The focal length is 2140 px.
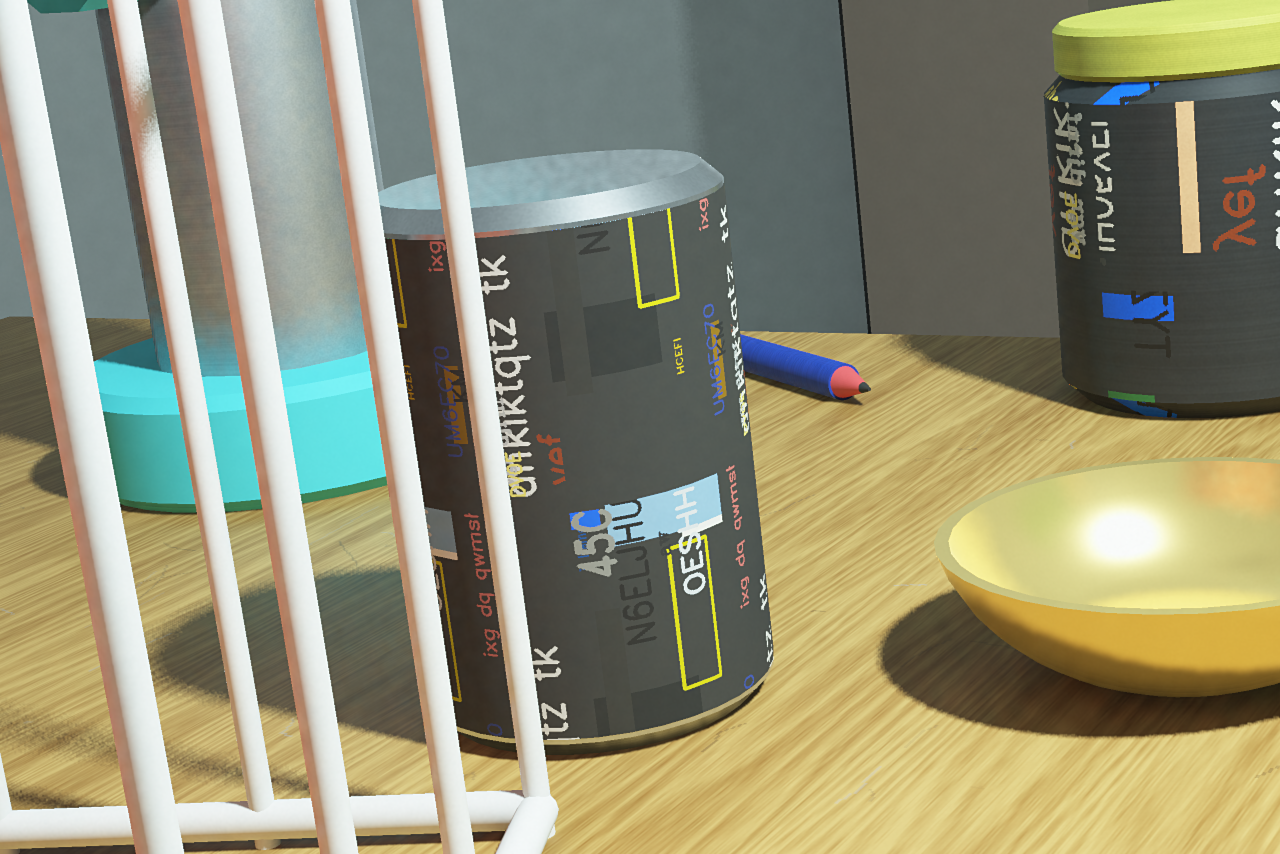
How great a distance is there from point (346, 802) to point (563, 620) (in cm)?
13.7

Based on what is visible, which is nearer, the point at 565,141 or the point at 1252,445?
the point at 1252,445

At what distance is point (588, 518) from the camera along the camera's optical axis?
0.406 metres

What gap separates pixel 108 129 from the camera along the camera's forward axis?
3.490 meters

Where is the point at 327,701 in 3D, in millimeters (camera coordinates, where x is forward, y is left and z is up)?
(273, 40, -35)

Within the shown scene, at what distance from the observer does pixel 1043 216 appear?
2024mm

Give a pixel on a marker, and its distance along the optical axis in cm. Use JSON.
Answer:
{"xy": [802, 369], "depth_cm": 67.7}

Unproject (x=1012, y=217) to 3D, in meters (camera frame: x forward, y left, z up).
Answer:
(2.041, -0.355, 0.200)

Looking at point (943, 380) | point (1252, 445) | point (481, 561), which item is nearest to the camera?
point (481, 561)

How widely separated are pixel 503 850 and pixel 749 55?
139.09 inches

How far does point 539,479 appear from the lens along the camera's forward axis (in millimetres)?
404

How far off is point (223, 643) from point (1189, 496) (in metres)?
0.215

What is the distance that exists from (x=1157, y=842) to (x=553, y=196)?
0.158 m

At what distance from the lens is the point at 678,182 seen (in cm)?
40.7

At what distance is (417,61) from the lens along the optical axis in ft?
11.902

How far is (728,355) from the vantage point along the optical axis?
16.57 inches

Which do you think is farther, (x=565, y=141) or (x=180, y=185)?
(x=565, y=141)

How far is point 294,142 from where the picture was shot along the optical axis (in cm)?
62.7
